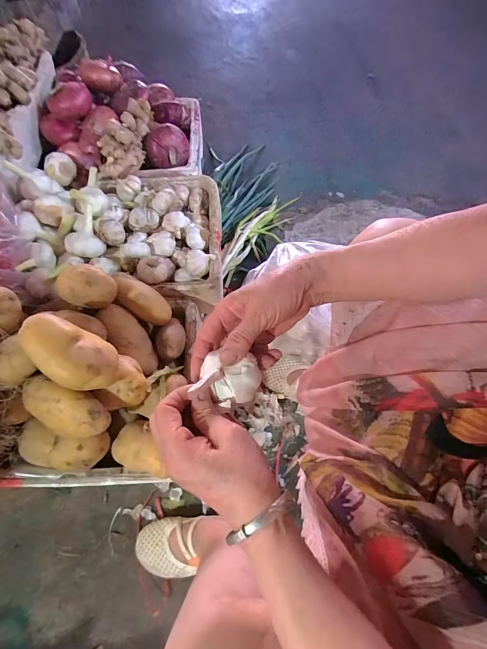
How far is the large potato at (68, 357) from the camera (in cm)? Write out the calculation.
Endpoints: (19, 329), (118, 379)
Physical size: about 14.0 cm
Apparent size = sqrt((118 - 19)^2 + (379 - 329)^2) = 111 px
Focal length: about 320 px
Distance from the camera = focal length * physical size / apparent size = 320 * 14.0 / 111 = 40.4 cm
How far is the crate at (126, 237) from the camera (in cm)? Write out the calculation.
Endpoints: (18, 231), (221, 245)
Physical size: about 41.7 cm
Apparent size = sqrt((221 - 18)^2 + (245 - 231)^2) = 203 px
Distance from the camera = focal length * physical size / apparent size = 320 * 41.7 / 203 = 65.7 cm
